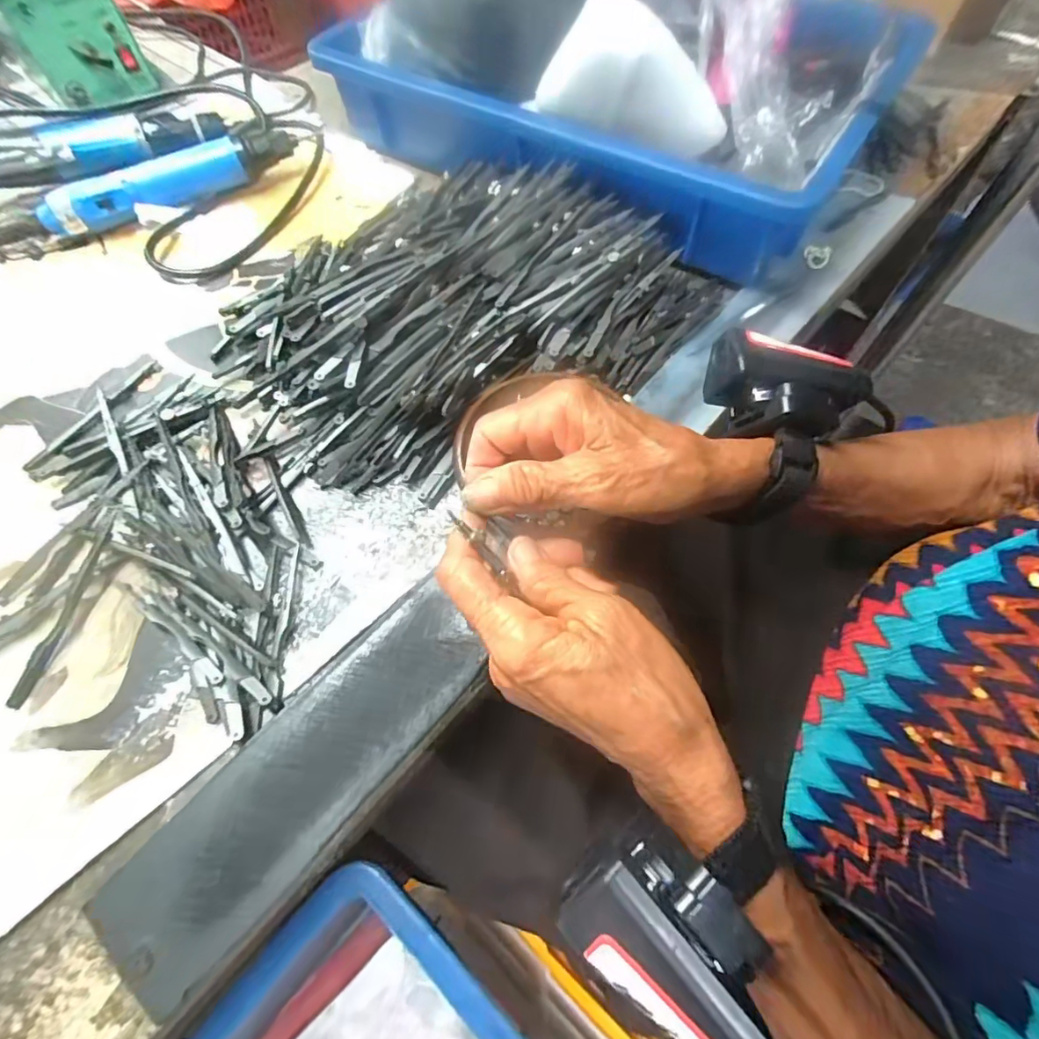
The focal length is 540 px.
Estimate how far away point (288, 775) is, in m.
0.247
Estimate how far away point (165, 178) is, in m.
0.444
